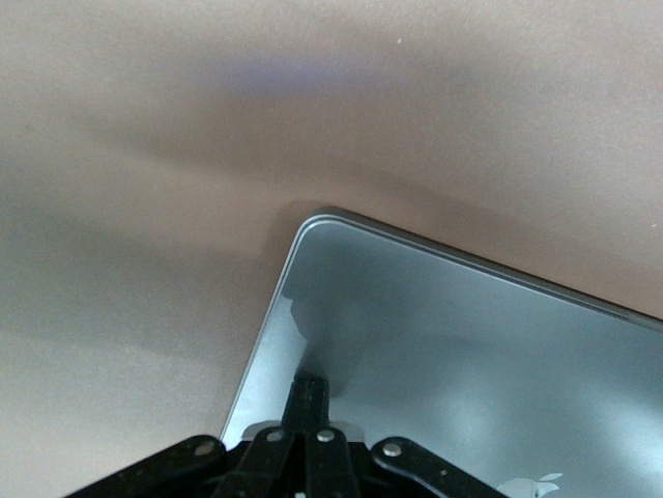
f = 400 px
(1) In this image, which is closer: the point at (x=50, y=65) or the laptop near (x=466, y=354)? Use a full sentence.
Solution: Between the point at (x=50, y=65) and the laptop near (x=466, y=354), the lens is nearest to the point at (x=50, y=65).
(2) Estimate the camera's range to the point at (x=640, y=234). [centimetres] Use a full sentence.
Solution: The distance between the lens and the point at (x=640, y=234) is 13.5 centimetres.
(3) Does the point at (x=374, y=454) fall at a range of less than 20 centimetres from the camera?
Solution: Yep
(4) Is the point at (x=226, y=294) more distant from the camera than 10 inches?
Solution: Nope
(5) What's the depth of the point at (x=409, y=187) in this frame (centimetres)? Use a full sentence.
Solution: From the lens, the point at (x=409, y=187) is about 12.5 centimetres away.
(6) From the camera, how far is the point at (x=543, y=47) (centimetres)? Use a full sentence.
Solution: From where the picture was taken, the point at (x=543, y=47) is about 10.4 centimetres away.
